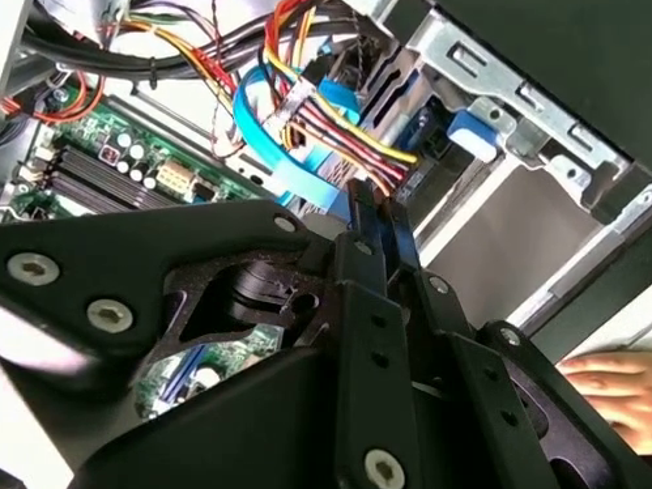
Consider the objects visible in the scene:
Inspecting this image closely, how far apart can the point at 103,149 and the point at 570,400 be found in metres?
0.299

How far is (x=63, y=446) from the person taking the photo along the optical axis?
0.064m

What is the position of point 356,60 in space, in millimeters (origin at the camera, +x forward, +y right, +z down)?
(285, 17, -101)

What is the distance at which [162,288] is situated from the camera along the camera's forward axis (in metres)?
0.080

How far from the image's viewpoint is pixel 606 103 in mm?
152

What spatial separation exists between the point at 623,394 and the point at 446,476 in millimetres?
411

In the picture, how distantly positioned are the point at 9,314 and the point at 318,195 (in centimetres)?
10.8

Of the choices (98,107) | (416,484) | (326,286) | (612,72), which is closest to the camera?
(416,484)

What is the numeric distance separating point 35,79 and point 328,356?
0.834ft

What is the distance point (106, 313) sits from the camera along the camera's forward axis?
0.071 meters

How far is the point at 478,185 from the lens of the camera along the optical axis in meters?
0.189

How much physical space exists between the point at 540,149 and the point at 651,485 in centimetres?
12.2

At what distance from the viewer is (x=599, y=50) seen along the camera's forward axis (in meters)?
0.144

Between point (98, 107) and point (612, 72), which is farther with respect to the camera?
point (98, 107)

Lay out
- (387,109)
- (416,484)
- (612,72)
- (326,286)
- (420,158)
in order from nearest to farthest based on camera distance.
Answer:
(416,484) → (326,286) → (612,72) → (420,158) → (387,109)

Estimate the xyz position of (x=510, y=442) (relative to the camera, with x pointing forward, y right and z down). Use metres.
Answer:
(0.078, 0.028, 0.031)

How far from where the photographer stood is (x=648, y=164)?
16.1cm

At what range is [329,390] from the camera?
0.264 feet

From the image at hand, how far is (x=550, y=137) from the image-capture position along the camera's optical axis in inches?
7.08

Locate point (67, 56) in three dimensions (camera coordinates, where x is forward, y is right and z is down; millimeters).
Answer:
(228, -113, -82)

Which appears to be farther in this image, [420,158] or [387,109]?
[387,109]

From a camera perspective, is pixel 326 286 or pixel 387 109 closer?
pixel 326 286
